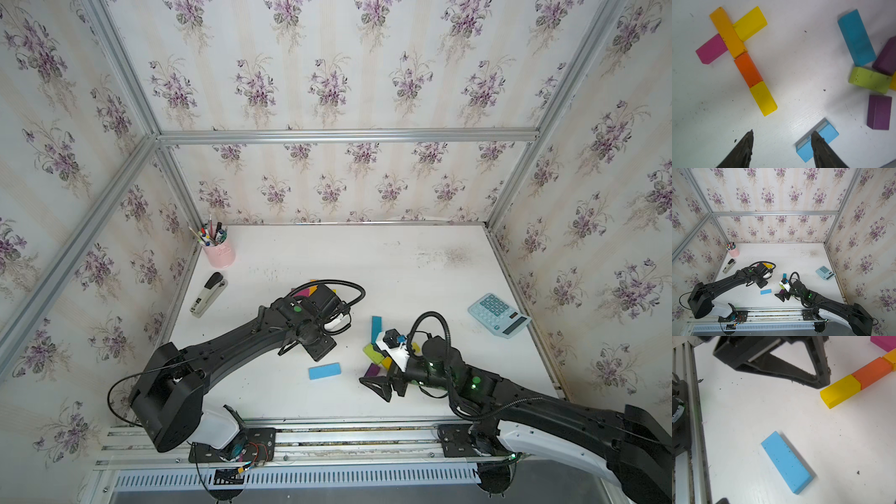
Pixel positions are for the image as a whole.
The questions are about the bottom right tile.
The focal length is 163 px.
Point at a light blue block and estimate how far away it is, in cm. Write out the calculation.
Pixel: (786, 462)
Opposite edges: (766, 438), (804, 487)
Size in the image = √((804 − 766)² + (487 − 438)²) = 62 px
True size ≈ 8.6 cm
Depth = focal length × true size / size in the image = 163 × 8.6 / 62 = 22.6 cm
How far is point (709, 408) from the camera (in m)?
0.331
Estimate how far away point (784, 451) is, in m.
0.225
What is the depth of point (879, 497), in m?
0.184
